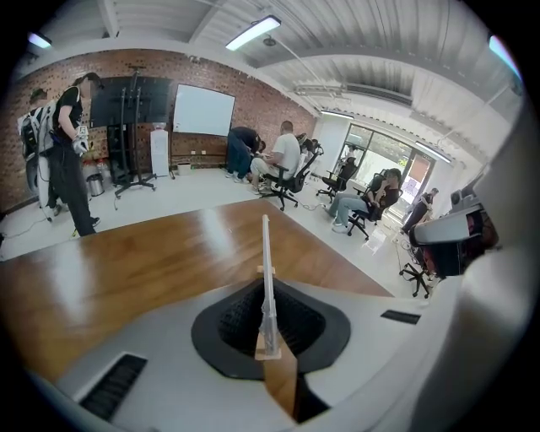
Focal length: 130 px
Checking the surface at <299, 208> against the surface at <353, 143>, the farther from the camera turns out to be the surface at <353, 143>.
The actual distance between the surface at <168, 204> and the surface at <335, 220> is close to 2.52 meters.
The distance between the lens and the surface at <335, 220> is 2.04 meters.
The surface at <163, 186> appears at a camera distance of 1.69 meters.
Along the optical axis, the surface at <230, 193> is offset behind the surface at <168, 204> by 0.66 meters.
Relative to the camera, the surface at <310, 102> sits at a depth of 3.81 meters.
